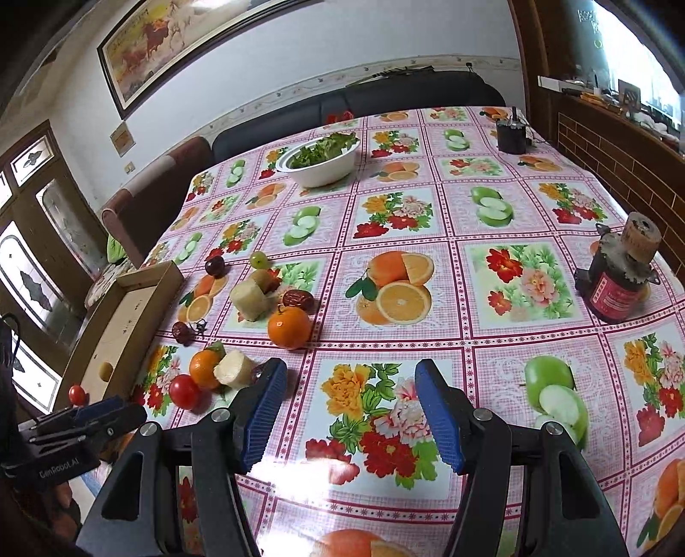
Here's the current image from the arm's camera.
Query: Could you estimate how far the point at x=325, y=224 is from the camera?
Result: 0.332 m
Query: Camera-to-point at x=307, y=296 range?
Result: 0.233 m
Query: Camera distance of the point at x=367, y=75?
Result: 1.210 m
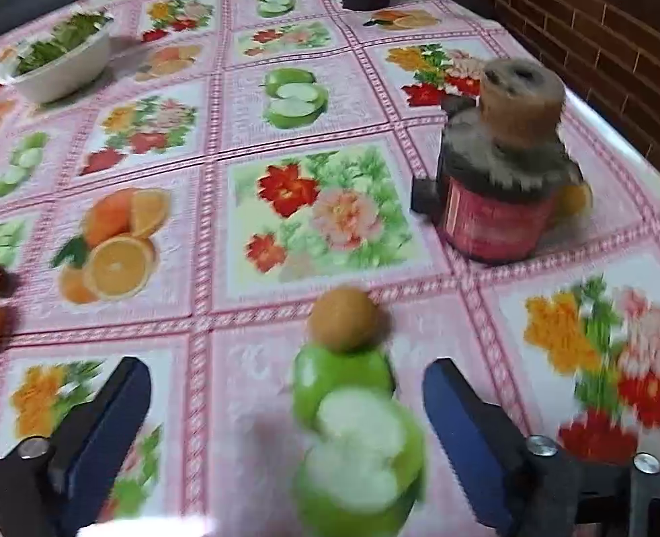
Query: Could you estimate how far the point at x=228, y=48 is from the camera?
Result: 0.364 m
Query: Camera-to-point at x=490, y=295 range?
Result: 0.181 m
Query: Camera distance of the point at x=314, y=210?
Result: 0.222 m
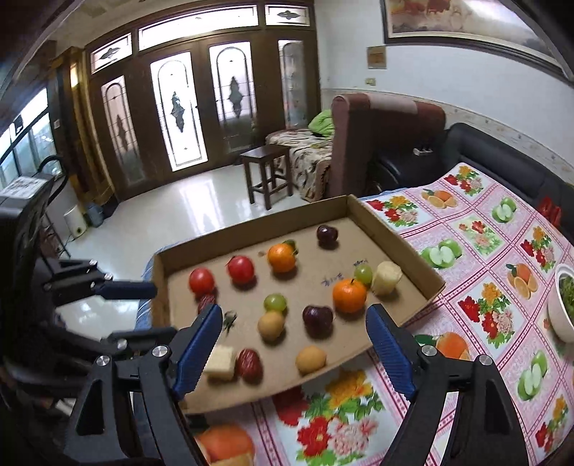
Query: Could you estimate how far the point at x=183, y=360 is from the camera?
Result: 0.068 m
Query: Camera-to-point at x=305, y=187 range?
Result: 1.865 m
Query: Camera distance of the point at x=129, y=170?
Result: 2.272 m
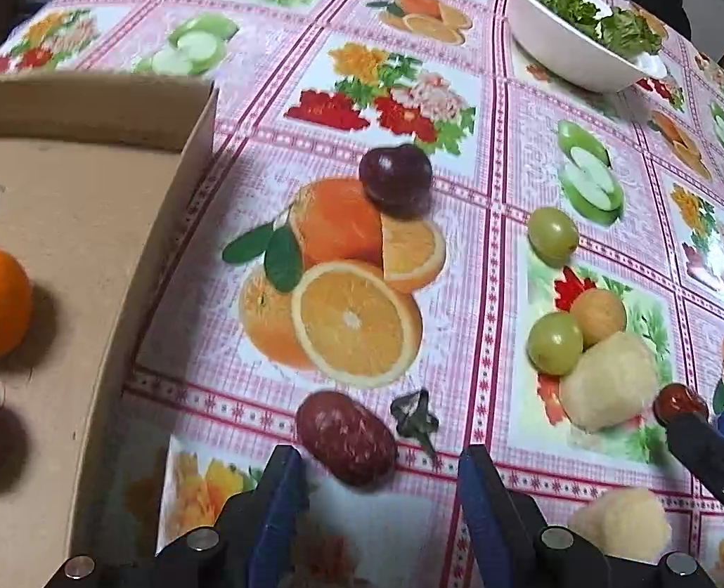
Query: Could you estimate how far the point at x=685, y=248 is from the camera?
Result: 0.222 m
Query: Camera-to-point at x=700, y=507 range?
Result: 0.138 m
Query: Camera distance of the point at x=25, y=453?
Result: 0.097 m
